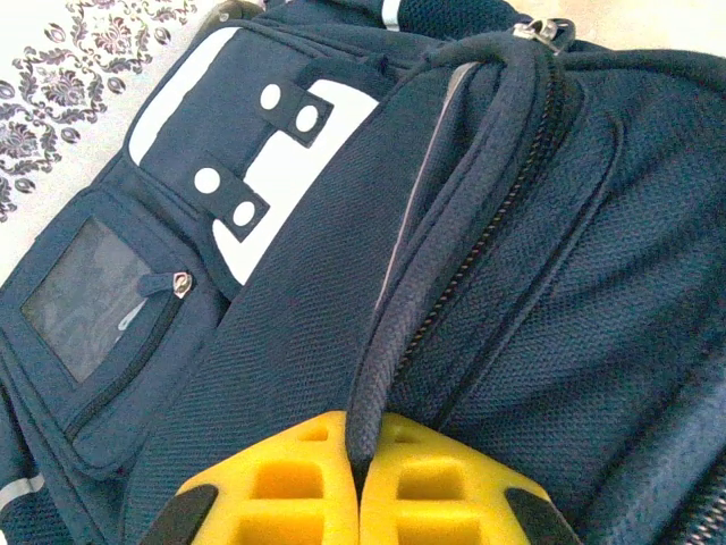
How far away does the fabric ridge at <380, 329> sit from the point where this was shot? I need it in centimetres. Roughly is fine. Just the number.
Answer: 8
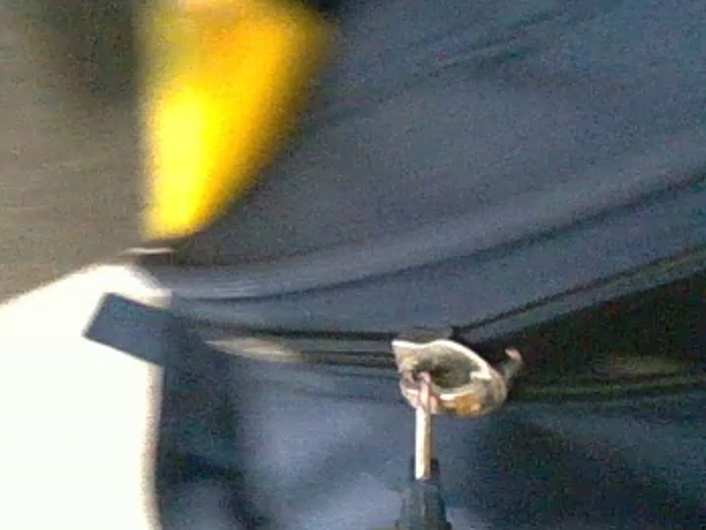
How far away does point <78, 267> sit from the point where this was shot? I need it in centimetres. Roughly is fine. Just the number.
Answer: 12
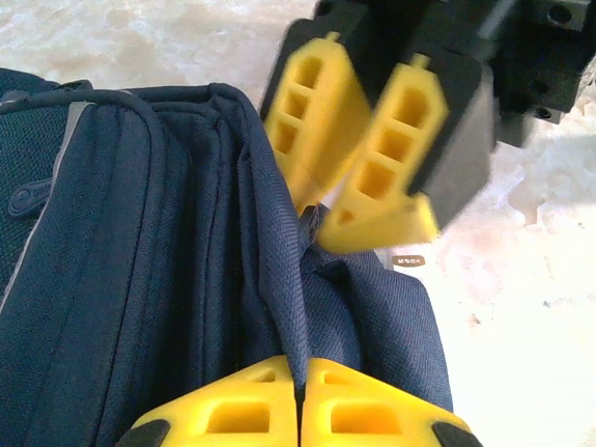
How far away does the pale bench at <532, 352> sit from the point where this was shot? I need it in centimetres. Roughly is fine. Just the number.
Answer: 25
